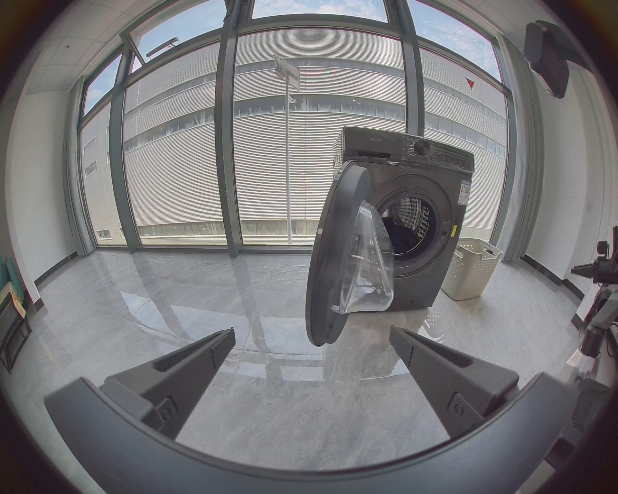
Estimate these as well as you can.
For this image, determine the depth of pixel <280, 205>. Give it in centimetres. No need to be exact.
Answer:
137 cm
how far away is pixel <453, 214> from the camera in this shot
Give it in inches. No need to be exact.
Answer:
23 in
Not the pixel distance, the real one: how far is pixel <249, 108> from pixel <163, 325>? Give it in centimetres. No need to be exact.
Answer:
157 cm
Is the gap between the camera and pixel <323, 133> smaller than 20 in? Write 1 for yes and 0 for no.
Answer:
0
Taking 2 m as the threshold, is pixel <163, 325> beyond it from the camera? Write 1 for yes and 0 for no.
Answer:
0
